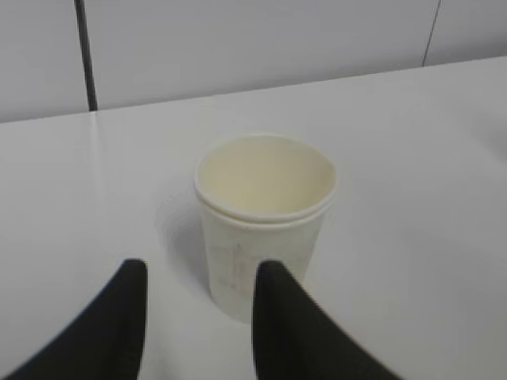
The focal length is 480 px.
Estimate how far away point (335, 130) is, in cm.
43.0
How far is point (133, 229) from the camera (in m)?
0.32
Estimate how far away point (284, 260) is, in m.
0.23
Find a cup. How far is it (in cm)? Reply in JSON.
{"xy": [266, 186], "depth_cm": 26.7}
